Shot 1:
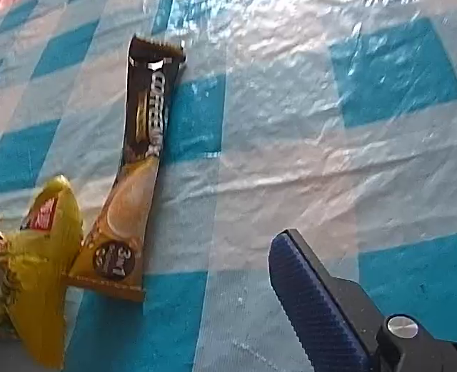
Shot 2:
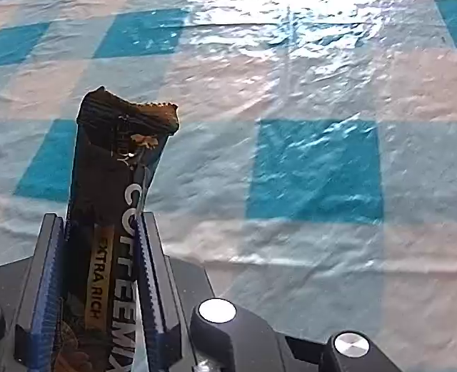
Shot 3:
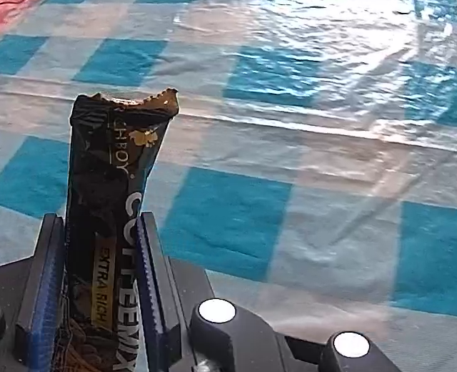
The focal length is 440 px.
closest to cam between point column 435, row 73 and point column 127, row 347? point column 127, row 347
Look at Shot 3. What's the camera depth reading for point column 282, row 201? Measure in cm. 21.6 cm
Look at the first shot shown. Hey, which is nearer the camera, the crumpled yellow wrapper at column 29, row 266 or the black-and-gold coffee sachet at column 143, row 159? the crumpled yellow wrapper
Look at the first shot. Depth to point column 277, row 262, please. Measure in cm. 11.8 cm
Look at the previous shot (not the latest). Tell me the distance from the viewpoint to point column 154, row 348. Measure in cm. 7.7 cm
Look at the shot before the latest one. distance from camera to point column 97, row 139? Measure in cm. 10.4 cm
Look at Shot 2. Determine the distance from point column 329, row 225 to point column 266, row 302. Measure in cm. 3.9 cm
